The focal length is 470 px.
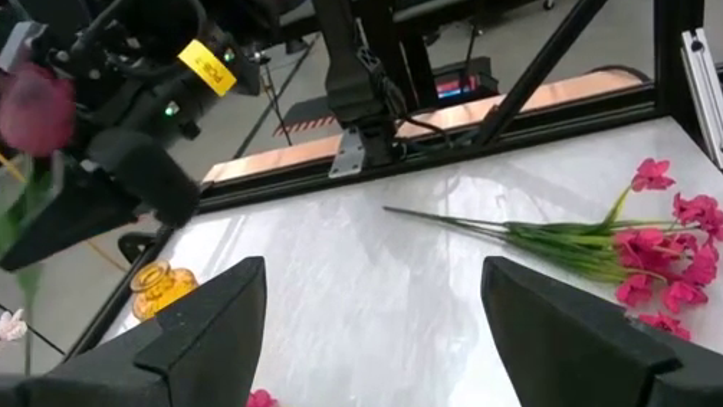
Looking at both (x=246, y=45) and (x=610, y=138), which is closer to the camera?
(x=246, y=45)

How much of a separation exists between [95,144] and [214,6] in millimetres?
146

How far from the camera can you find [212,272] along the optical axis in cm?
63.9

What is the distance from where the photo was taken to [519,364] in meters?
0.095

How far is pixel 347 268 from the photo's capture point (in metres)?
0.553

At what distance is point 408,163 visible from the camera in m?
0.677

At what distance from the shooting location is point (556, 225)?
46.9 cm

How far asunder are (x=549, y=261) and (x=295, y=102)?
335.2cm

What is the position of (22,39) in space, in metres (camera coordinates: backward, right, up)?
(-0.246, -0.189, 0.092)

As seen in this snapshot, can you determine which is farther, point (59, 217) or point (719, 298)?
point (719, 298)

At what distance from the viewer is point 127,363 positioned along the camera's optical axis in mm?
60

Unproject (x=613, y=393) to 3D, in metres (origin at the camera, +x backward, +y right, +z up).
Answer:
(-0.068, 0.036, -0.027)

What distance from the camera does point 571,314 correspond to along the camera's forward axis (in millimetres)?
77

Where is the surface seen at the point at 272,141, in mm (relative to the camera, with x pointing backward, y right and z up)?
(-3174, -616, 424)

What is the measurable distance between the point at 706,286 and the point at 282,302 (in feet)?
1.325

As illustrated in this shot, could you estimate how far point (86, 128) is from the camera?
0.255 metres

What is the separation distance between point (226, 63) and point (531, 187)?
38.7 cm

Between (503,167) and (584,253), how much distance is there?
20.5cm

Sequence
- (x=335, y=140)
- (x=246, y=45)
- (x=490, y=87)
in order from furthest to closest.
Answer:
1. (x=490, y=87)
2. (x=335, y=140)
3. (x=246, y=45)

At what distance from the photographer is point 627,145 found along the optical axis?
1.873 ft

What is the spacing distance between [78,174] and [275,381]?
0.948 ft

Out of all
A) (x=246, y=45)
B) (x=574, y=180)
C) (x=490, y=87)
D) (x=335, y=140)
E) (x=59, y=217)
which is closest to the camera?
(x=59, y=217)

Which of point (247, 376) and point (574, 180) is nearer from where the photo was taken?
point (247, 376)
